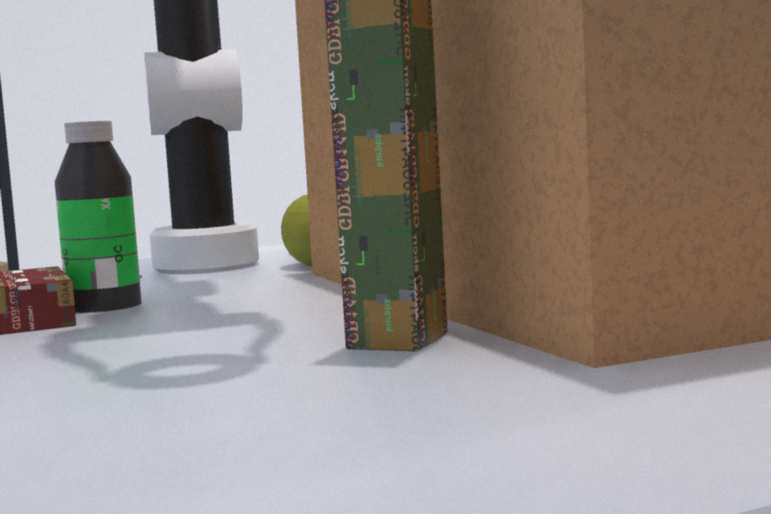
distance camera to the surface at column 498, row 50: 49 cm
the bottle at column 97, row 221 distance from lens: 66 cm
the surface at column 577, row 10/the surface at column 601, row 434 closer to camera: The surface at column 601, row 434
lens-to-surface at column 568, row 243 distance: 45 cm
